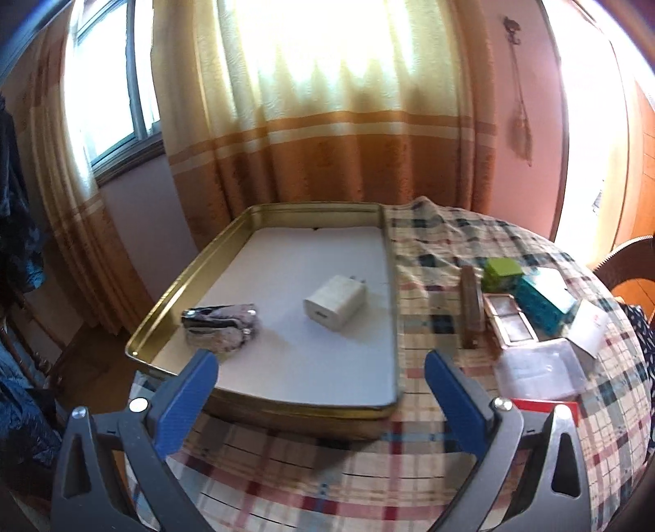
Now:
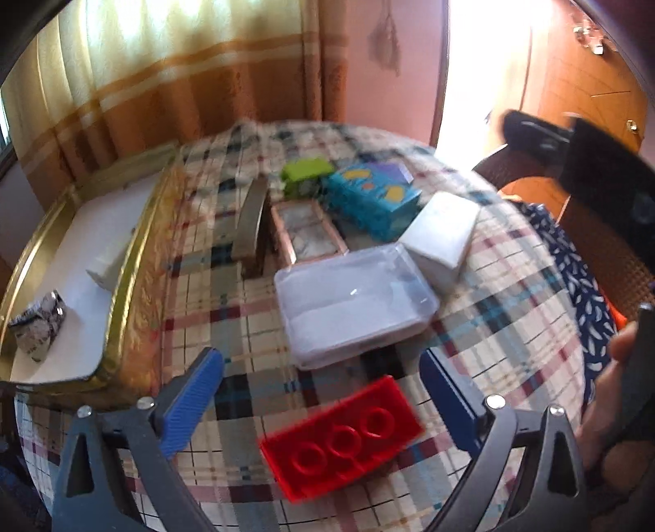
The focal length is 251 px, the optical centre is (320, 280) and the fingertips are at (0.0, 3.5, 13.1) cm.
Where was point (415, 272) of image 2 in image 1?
[577, 361]
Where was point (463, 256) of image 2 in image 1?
[597, 351]
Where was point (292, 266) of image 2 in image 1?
[506, 345]
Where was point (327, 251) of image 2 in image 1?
[526, 338]
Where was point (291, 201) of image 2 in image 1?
[493, 291]
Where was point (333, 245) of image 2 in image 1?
[529, 333]
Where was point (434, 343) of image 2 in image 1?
[576, 409]
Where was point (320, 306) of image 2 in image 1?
[526, 377]
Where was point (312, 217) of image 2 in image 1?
[511, 308]
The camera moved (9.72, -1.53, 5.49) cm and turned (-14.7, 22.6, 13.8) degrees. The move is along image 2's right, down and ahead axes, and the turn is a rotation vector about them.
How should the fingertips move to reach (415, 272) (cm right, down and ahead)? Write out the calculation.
Match in image 1: (577, 361)
Lens distortion: too large to triangulate
Depth ≈ 13.5 cm
Right of the camera ≈ 5.4 cm
Down from the camera ≈ -0.4 cm
Offset = (right, down, depth) − fingertips = (5.4, -0.4, 13.5) − (0.0, 3.5, 13.1) = (5.4, -3.9, 0.4) cm
Between the fingers? no
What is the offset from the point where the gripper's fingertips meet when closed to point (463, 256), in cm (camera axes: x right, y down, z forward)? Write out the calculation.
Match in image 1: (597, 351)
Lens distortion: too large to triangulate
Depth ≈ 14.2 cm
Right of the camera ≈ 9.2 cm
Down from the camera ≈ -1.5 cm
Offset = (right, down, depth) − fingertips = (9.2, -1.5, 14.2) − (0.0, 3.5, 13.1) = (9.2, -5.0, 1.1) cm
Between the fingers? no
